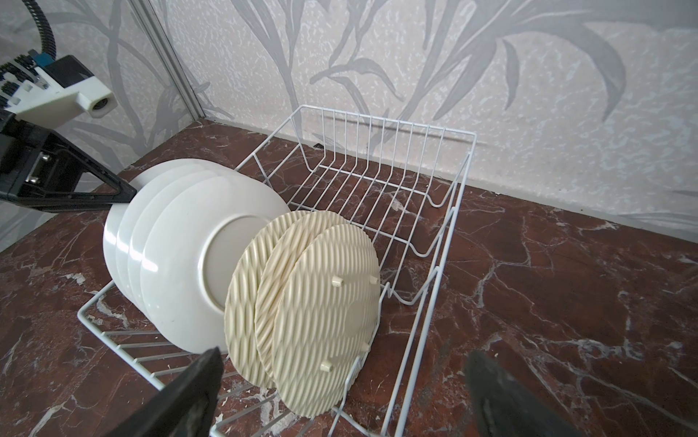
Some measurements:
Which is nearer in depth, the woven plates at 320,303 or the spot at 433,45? the woven plates at 320,303
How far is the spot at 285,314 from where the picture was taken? 7.4 inches
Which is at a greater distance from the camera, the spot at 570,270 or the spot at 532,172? the spot at 532,172
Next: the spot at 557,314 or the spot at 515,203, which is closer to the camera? the spot at 557,314
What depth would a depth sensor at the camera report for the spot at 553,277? 14.0 inches
